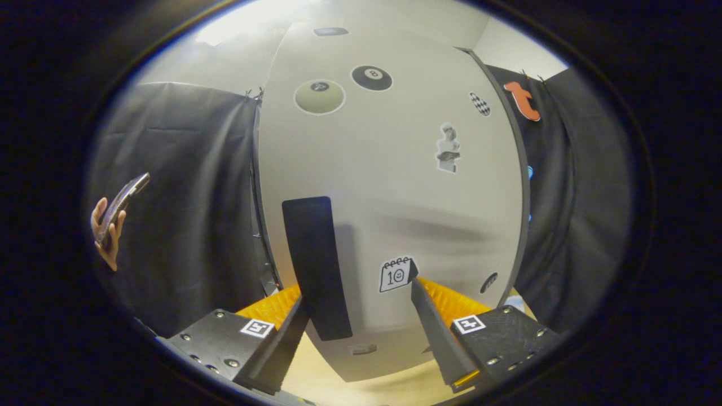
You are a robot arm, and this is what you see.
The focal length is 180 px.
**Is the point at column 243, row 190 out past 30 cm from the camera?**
Yes

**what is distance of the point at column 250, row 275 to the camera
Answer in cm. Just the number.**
69

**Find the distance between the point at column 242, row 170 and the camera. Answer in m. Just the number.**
0.72

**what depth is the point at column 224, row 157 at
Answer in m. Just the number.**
0.63

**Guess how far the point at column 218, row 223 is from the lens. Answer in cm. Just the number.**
60

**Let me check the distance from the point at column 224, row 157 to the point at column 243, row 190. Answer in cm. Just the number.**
21

